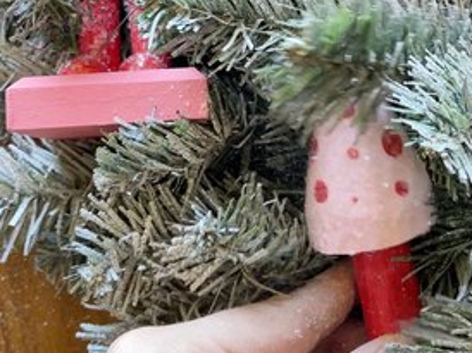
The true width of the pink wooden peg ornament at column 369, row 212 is 0.033 m.
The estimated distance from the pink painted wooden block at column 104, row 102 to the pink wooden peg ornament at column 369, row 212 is 0.078 m.
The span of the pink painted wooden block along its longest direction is 0.054 m.
